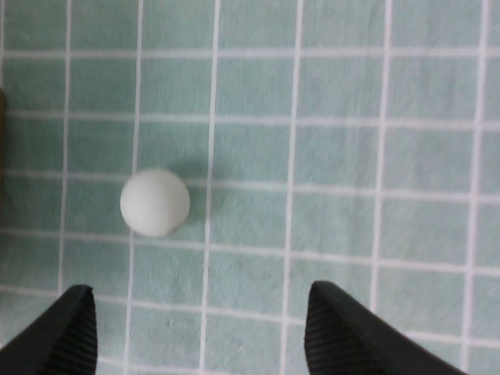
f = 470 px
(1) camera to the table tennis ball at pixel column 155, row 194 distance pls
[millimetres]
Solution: The camera is 264 millimetres from the table tennis ball at pixel column 155, row 194.
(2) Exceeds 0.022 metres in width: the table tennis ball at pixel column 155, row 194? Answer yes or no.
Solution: yes
